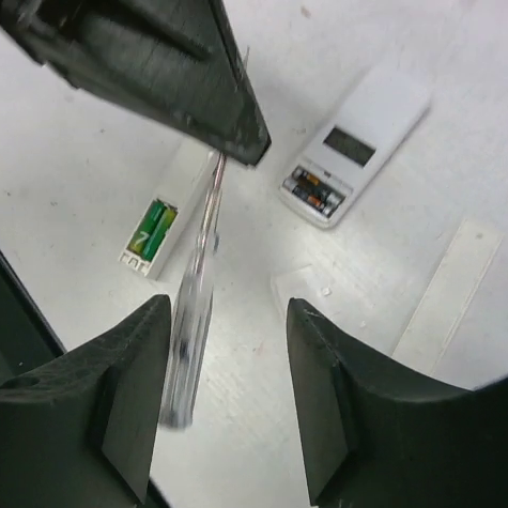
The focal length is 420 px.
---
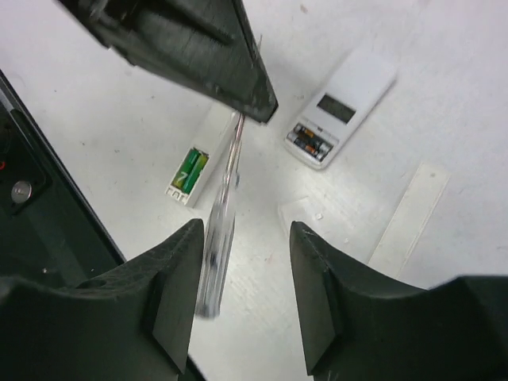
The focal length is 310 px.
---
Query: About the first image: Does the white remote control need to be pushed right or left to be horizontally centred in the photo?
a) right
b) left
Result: b
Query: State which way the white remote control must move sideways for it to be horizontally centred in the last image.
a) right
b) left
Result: b
